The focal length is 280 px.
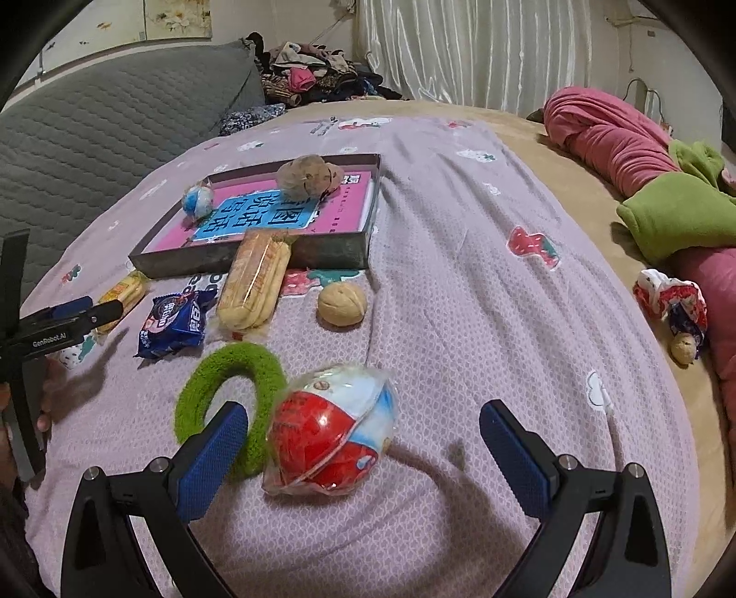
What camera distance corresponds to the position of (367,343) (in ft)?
0.603

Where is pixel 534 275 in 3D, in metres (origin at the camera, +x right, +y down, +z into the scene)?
(0.144, -0.039, 0.207)

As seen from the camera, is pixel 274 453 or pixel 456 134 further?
pixel 456 134

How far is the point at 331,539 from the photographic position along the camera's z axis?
10.3 cm

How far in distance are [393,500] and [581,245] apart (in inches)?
12.73

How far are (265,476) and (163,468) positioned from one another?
53 mm

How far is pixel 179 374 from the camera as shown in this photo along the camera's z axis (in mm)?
170

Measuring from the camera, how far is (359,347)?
0.598 ft

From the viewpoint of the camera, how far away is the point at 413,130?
1.759 ft

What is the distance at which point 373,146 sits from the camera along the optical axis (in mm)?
447

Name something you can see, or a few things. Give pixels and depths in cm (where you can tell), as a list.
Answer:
- bed (460,257): 23.2 cm
- red egg toy (331,436): 9.5 cm
- quilted grey headboard (115,120)

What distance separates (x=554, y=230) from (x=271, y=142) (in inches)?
25.26

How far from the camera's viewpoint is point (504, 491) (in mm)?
108

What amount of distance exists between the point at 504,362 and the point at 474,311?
0.046 metres

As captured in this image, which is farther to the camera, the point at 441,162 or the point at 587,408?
the point at 441,162

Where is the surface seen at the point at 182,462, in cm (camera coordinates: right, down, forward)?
(-5.6, 4.3, 6.5)

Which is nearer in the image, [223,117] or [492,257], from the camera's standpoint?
[492,257]

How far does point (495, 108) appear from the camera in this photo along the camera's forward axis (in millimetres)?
1783
